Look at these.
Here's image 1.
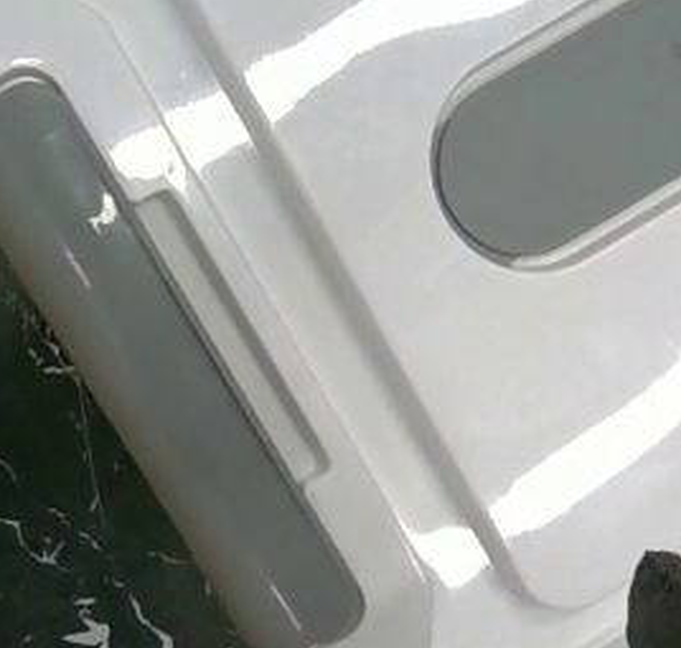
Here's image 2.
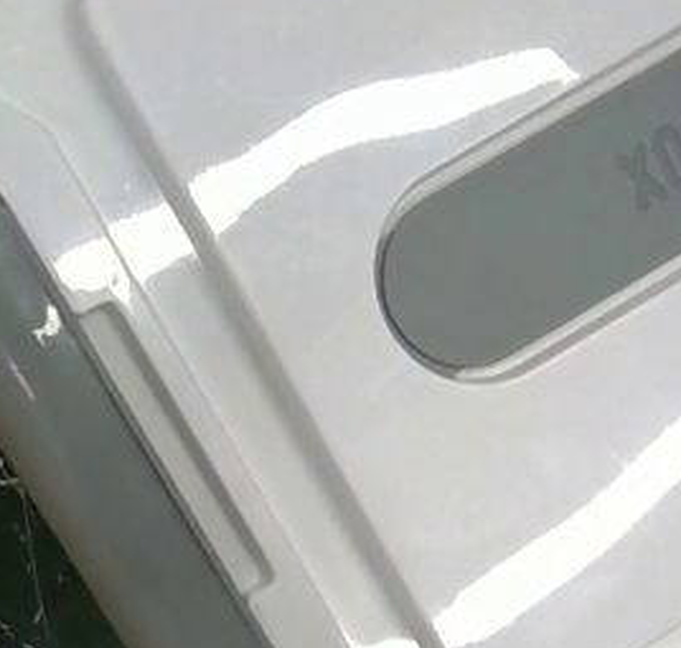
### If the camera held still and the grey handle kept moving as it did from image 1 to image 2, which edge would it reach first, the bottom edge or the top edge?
the bottom edge

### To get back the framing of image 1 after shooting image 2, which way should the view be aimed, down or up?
down

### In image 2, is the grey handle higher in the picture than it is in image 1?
no

